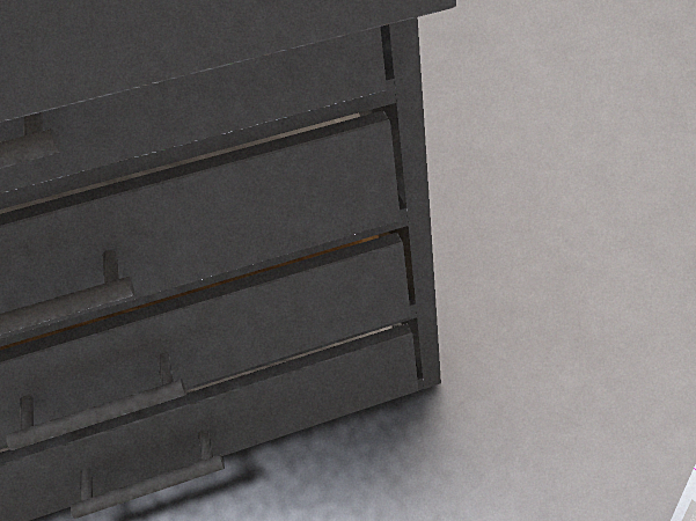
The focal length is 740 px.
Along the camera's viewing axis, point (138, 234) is 42.8 centimeters out.
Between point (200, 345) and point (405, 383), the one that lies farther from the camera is point (405, 383).
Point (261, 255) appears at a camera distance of 46.5 centimeters.
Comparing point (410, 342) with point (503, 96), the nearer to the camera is point (410, 342).
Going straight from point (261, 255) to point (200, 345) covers 8.6 centimeters.
